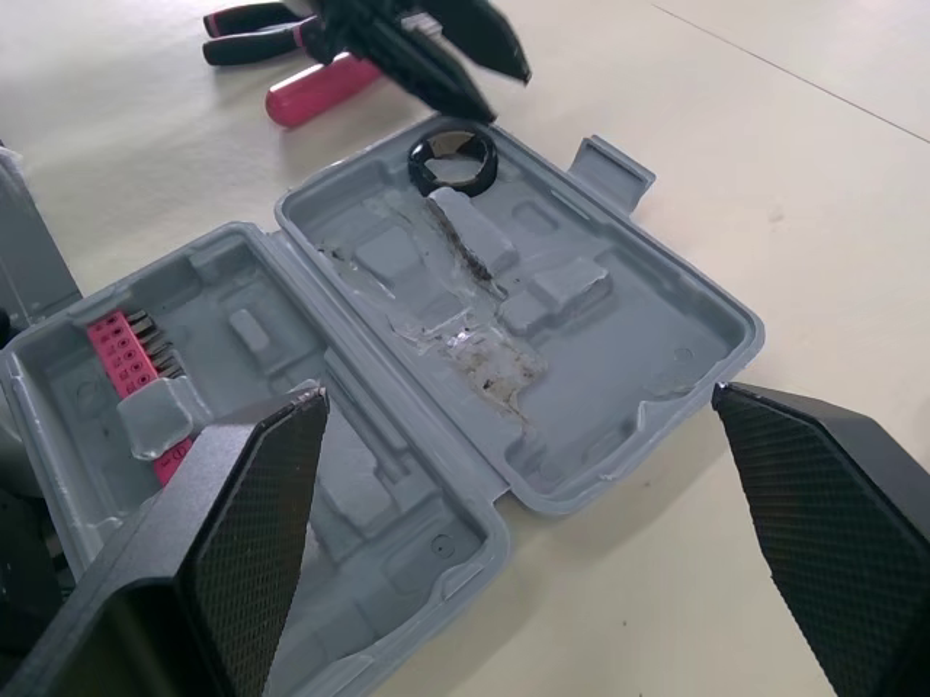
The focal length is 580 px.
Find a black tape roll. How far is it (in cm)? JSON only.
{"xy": [470, 144], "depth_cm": 29.9}
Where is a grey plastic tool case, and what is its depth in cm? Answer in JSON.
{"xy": [534, 384], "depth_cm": 22.4}
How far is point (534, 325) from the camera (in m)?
0.238
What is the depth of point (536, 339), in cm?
23.6
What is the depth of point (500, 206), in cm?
27.9
